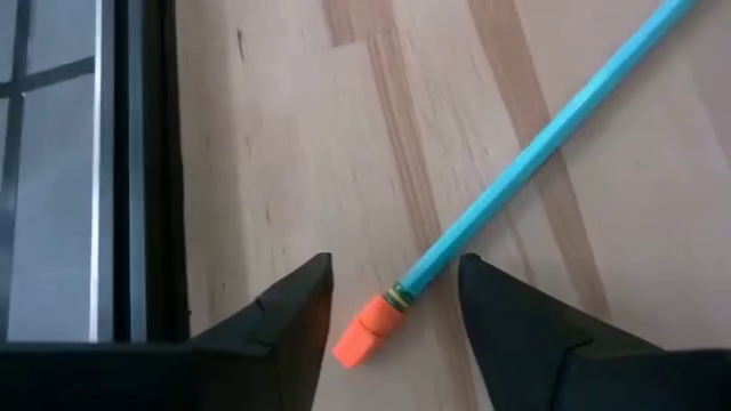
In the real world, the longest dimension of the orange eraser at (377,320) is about 0.9 inches.
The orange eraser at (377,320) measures 0.4 inches across.
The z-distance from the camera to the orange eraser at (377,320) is 4.5 inches.
